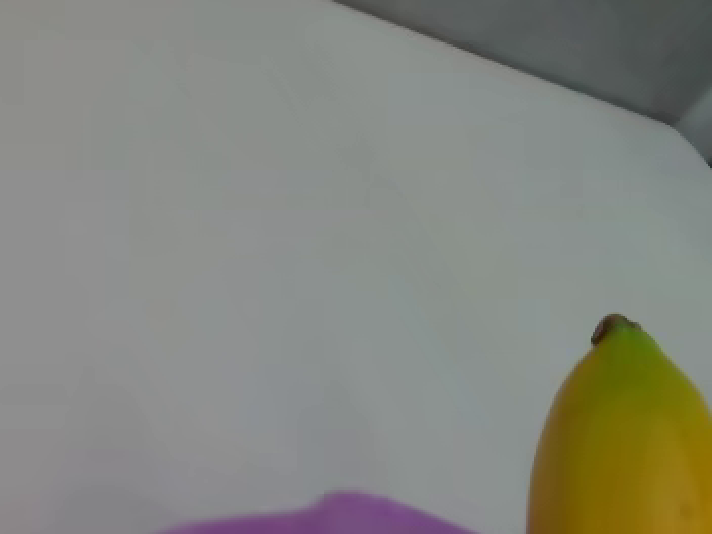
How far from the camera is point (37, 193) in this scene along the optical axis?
363 millimetres

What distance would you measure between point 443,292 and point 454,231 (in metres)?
0.046

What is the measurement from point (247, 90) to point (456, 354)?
132 mm

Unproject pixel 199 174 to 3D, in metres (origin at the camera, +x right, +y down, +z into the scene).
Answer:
(-0.053, -0.031, 0.420)

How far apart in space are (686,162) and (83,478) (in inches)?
21.18

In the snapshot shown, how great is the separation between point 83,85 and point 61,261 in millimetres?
87

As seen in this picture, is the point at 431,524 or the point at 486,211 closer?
the point at 431,524

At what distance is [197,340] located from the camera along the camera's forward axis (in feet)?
1.191

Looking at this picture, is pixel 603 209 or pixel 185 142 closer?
pixel 185 142

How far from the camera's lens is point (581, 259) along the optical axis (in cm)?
57.0

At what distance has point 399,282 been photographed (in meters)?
0.456

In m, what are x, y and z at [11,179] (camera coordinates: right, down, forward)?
(-0.100, -0.026, 0.360)

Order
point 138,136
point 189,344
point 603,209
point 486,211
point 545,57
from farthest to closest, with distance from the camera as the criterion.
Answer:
1. point 545,57
2. point 603,209
3. point 486,211
4. point 138,136
5. point 189,344

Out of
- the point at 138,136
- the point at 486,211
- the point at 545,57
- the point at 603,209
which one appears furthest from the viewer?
the point at 545,57

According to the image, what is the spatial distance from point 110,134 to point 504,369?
0.169 meters

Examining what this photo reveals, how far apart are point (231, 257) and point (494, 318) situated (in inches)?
5.03

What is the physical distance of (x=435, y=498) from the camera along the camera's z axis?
383mm

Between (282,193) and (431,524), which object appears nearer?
(431,524)

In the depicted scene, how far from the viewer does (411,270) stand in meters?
0.468

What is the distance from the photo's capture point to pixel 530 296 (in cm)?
51.5

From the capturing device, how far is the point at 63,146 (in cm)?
38.5

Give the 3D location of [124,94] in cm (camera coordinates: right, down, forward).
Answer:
(-7.9, -5.9, 42.5)

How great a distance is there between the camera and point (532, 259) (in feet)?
1.765
